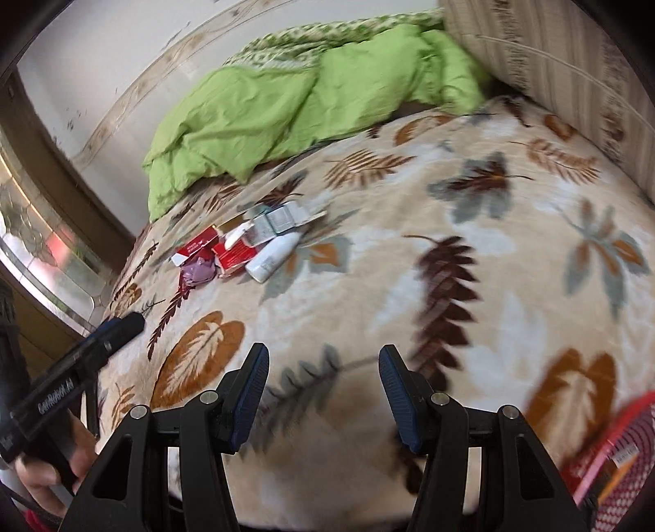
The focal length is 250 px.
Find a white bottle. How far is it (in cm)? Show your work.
Position in the image: (276, 252)
Edge pixels: (252, 276), (298, 230)
Apparent span = √((298 - 252)² + (276 - 230)²) = 65 px
True span ≈ 8.3 cm
Depth = focal length × true span / apparent span = 250 × 8.3 / 65 = 31.9 cm
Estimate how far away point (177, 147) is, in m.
0.54
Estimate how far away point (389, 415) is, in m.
0.16
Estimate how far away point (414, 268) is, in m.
0.23
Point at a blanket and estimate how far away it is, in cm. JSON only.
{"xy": [297, 87], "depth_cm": 46.8}
